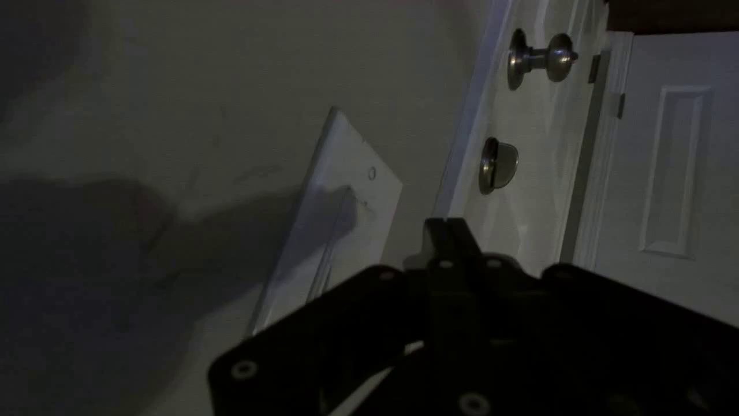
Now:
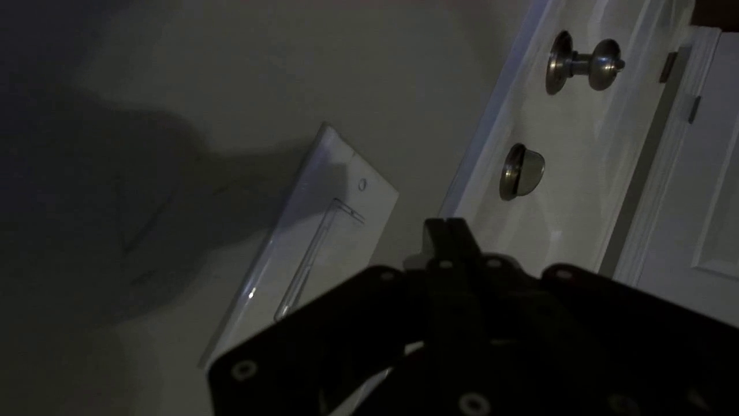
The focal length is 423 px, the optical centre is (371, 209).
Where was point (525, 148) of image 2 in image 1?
[497, 141]
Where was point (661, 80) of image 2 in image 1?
[590, 80]
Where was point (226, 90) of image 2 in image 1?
[242, 65]
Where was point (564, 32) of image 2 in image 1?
[519, 30]
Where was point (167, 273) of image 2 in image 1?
[191, 275]
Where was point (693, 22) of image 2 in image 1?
[608, 27]
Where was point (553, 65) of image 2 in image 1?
[513, 61]
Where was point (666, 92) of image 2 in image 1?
[595, 91]
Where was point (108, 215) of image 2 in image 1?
[127, 206]
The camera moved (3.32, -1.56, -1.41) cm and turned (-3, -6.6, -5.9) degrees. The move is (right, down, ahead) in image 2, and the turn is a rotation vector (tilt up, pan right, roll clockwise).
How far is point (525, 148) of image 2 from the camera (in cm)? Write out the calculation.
Same point in image 1: (497, 141)
Lens distortion: small
With the camera's turn undone = (497, 141) rotated by (3, 6.6, 5.9) degrees = (562, 131)
Shift in x = 562 - 525 = 37 px
Pixels from centre = 562 - 371 = 191 px
Depth = (focal length * move right - pixels from centre * move ahead) / shift = (423 * 3.32 - 191 * (-1.41)) / 37 = (1404.36 - (-269.31)) / 37 = 1673.67 / 37 = 45.2 cm
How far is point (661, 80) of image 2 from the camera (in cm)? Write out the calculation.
Same point in image 1: (590, 80)
Lens distortion: small
With the camera's turn undone = (590, 80) rotated by (3, 6.6, 5.9) degrees = (675, 73)
Shift in x = 675 - 661 = 14 px
Pixels from centre = 675 - 371 = 304 px
Depth = (focal length * move right - pixels from centre * move ahead) / shift = (423 * 3.32 - 304 * (-1.41)) / 14 = (1404.36 - (-428.64)) / 14 = 1833 / 14 = 130.9 cm
